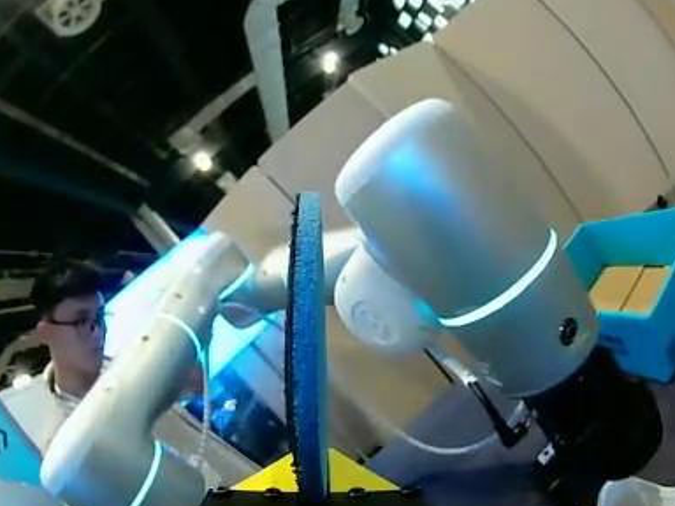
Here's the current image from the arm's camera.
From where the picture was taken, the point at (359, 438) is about 2.10m away.
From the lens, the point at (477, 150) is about 0.19m away.
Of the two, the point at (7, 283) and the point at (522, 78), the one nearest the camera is the point at (522, 78).
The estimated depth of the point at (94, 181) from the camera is 4.56m.
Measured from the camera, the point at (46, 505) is 0.31m away.
